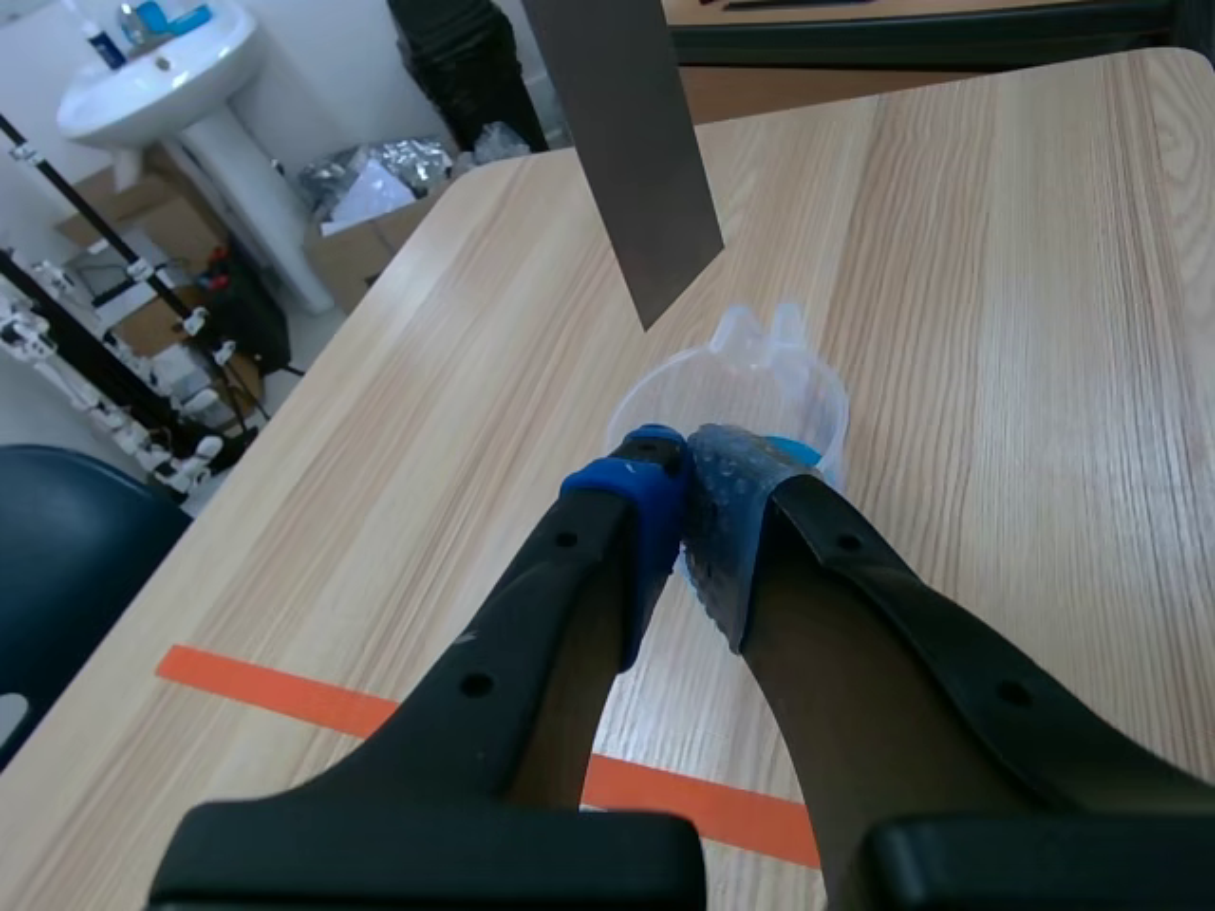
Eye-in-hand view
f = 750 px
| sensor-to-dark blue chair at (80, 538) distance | 56.1 cm |
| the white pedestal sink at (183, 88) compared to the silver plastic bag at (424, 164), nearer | the white pedestal sink |
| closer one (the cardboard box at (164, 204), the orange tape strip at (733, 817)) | the orange tape strip |
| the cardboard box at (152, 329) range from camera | 199.4 cm |
